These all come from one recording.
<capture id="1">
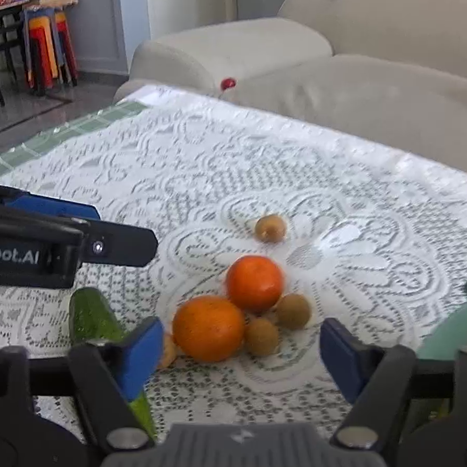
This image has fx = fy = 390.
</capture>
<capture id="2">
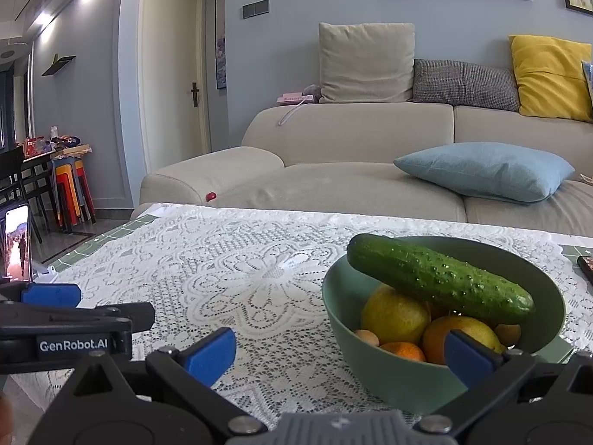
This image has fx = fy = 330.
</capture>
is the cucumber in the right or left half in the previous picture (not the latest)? left
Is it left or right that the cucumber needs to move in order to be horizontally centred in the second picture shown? left
